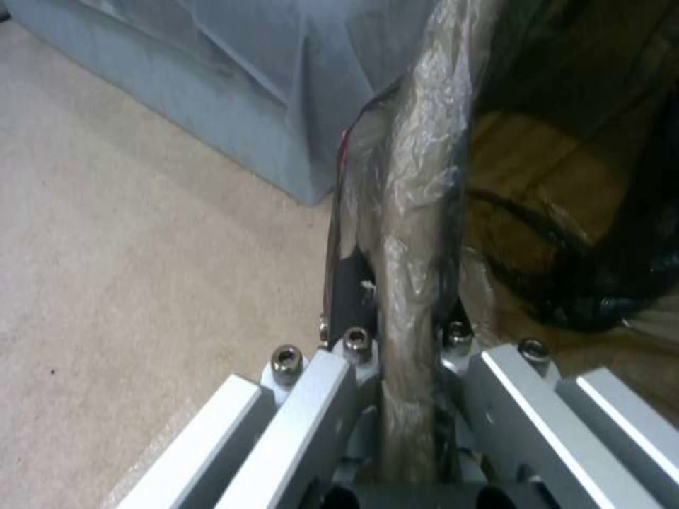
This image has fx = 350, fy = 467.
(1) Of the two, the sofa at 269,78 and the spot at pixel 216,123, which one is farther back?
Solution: spot at pixel 216,123
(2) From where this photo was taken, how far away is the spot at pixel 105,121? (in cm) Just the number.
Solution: 85.9
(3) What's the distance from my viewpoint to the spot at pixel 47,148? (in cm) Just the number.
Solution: 79.9
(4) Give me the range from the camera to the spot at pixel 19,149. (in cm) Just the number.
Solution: 79.6
